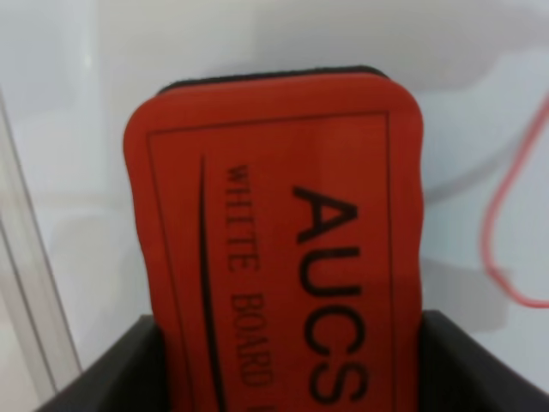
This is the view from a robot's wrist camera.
1. Depth reading at the eraser at pixel (x=283, y=232)? (in m)
Not visible? Then just say "null".
0.102
2. How far is the surface at (x=321, y=271) from me, looking through this camera? (in m)
0.104
3. Based on this photo, what's the distance between the surface at (x=537, y=27) and the surface at (x=51, y=75)? (in m)
0.135
